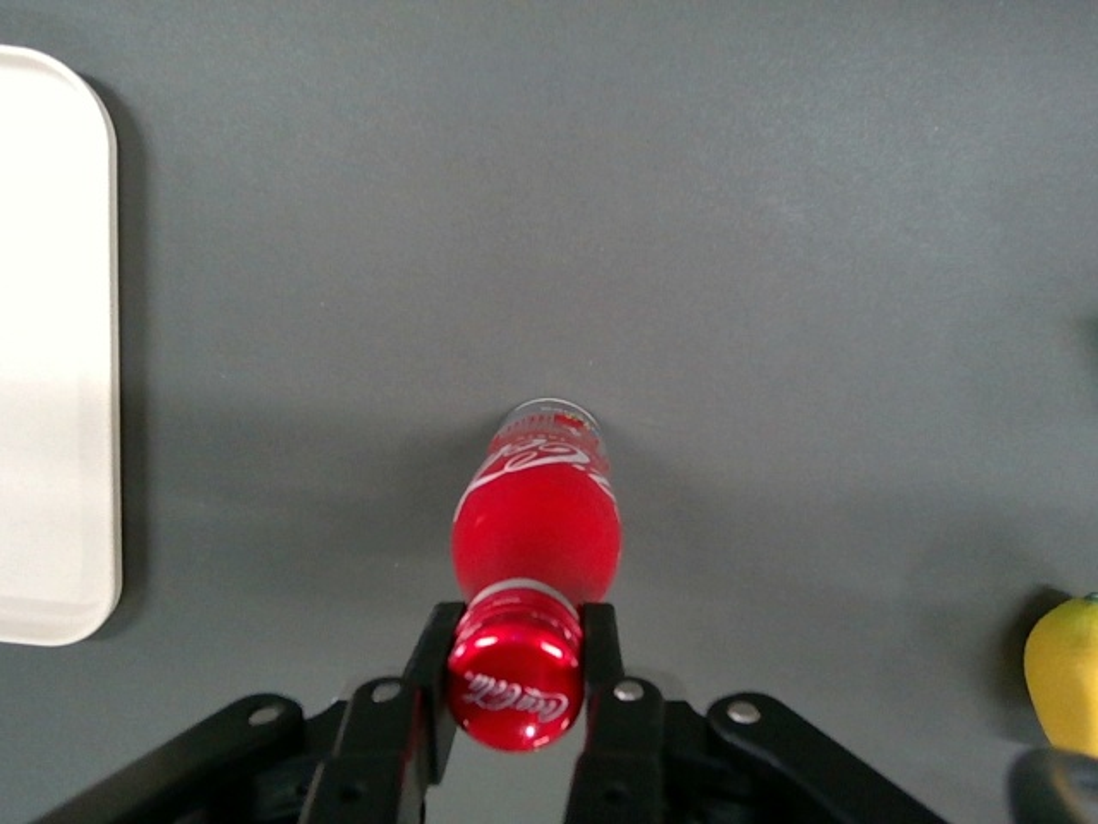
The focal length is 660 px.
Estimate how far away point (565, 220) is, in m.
0.291
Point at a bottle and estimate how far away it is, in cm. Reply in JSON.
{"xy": [536, 519], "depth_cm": 17.6}
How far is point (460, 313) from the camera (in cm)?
29.8
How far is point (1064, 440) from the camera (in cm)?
30.8
